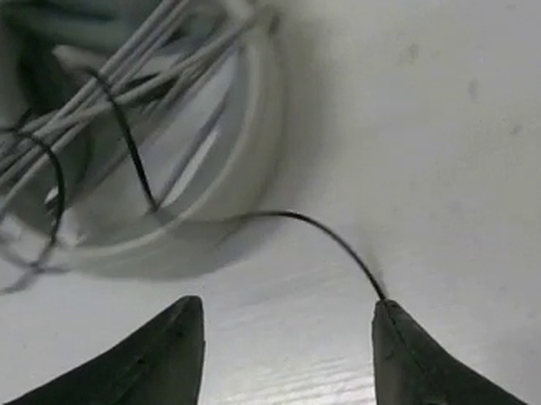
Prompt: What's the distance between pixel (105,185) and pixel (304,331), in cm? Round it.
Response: 16

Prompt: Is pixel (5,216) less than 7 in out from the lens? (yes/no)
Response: No

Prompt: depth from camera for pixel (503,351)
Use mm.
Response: 261

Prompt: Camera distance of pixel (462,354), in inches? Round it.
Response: 11

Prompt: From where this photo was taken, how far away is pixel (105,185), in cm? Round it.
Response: 39

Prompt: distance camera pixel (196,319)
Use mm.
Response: 141

